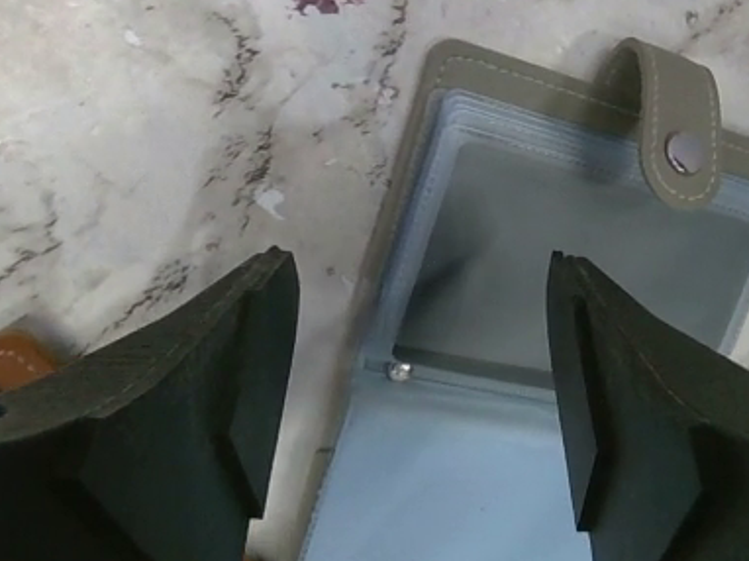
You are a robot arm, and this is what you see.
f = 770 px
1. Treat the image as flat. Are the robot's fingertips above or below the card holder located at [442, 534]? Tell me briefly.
The robot's fingertips appear above the card holder located at [442, 534] in the image.
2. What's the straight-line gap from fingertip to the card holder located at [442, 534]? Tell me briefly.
The distance separating the card holder located at [442, 534] from the fingertips is 8 cm.
